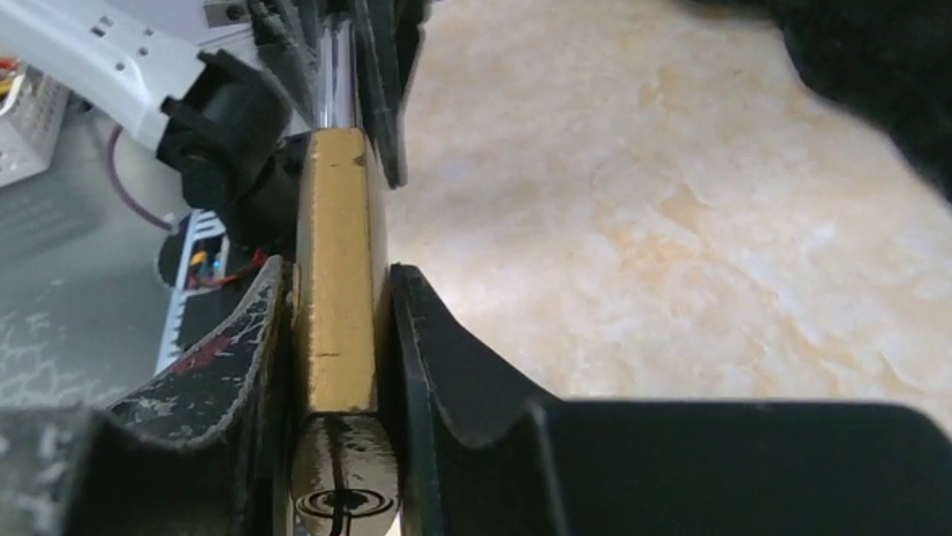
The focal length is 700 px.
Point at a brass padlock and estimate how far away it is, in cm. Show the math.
Location: (342, 258)
Edges: (344, 128), (344, 522)
Size in the image = 522 - 128 = 394 px
Physical size: about 6.5 cm
Depth = focal length * physical size / size in the image = 700 * 6.5 / 394 = 11.5 cm
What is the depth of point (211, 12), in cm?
23.7
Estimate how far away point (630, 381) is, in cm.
39.3
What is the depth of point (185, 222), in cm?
60.4
